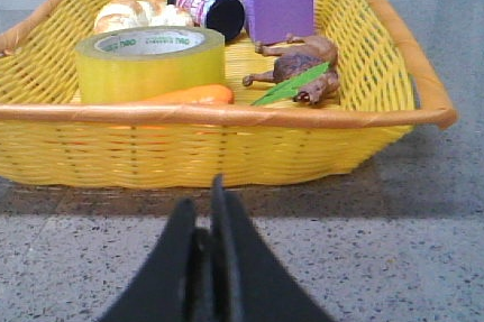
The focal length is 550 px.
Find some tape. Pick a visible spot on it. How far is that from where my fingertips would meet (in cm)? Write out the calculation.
Where the fingertips would meet: at (211, 239), depth ~ 11.7 cm
Tape: at (151, 63), depth ~ 35.8 cm
Ahead = object depth - fingertip depth = 35.8 - 11.7 = 24.1 cm
Right of the fingertips ~ -3.3 cm
Down from the fingertips ~ -4.8 cm
Distance = sqrt(ahead**2 + right**2 + down**2) = sqrt(24.1**2 + (-3.3)**2 + (-4.8)**2) = 24.8 cm
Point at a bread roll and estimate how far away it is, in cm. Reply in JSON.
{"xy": [129, 14], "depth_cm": 51.0}
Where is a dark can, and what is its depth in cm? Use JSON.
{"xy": [206, 9], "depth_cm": 52.5}
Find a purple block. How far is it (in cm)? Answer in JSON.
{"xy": [276, 3], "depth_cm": 51.8}
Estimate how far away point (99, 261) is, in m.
0.27
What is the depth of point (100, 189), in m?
0.33
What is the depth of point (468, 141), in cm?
35.6
